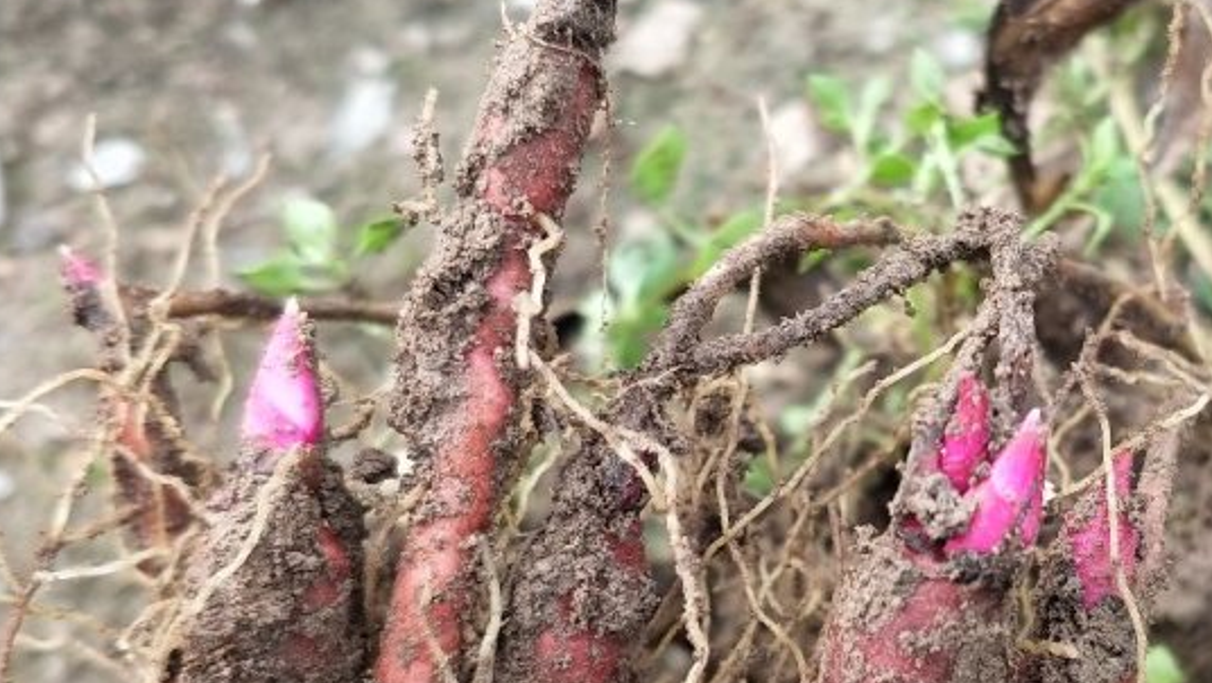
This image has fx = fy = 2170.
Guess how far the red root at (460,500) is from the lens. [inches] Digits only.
7.5
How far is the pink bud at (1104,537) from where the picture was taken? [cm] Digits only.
18.3
